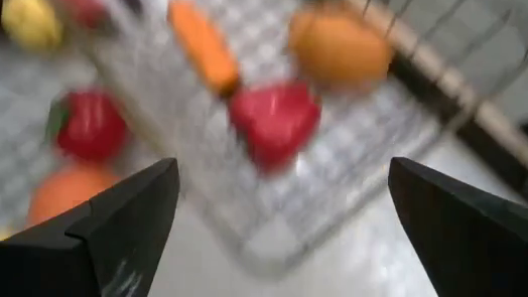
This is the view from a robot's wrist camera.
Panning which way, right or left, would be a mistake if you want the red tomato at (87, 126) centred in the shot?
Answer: right
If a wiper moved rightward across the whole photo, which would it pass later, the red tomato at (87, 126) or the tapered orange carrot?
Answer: the tapered orange carrot
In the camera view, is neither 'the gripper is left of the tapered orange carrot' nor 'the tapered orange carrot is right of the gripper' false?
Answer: no
